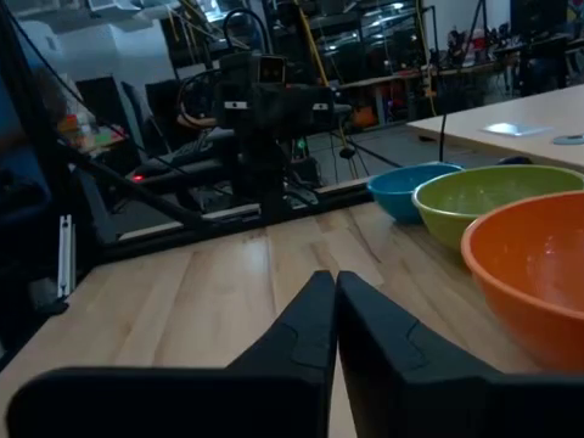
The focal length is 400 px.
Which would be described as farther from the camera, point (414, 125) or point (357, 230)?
point (414, 125)

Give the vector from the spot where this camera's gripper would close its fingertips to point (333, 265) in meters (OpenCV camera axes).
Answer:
(0.046, 0.044, 0.421)

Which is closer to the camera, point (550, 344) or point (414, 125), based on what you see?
point (550, 344)

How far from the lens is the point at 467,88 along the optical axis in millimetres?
4251

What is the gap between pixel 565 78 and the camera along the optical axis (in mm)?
3633

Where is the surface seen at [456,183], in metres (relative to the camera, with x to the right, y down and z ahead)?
(0.229, -0.050, 0.548)

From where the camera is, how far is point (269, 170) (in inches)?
27.99

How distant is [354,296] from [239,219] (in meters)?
0.666

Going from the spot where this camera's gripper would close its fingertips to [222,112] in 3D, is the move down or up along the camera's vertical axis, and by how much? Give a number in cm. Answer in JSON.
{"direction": "up", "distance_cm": 17.0}

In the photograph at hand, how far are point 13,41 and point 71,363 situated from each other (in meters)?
0.506

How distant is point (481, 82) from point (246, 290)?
4478 mm

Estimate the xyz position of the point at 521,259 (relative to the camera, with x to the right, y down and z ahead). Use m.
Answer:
(0.197, 0.035, 0.336)

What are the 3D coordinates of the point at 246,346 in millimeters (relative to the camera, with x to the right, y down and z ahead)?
(-46, 129, 399)

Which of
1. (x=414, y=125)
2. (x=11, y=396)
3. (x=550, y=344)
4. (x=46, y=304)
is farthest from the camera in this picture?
(x=414, y=125)

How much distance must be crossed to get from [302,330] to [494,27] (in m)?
4.894

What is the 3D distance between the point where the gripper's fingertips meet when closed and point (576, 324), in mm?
157

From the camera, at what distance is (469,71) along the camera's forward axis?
4.186 metres

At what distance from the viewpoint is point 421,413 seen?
51 millimetres

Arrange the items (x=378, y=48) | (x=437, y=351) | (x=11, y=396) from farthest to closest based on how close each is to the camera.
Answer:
1. (x=378, y=48)
2. (x=11, y=396)
3. (x=437, y=351)

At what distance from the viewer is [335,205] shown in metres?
0.743

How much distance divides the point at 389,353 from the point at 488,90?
15.721 ft

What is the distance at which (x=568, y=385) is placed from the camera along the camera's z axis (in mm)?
34

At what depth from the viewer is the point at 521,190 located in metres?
0.506

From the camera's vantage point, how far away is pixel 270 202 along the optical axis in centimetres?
73.5

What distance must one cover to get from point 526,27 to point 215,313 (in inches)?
177.08

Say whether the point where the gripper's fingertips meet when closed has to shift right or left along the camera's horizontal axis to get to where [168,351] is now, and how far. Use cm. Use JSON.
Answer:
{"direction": "left", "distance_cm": 14.3}

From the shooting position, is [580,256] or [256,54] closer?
[580,256]
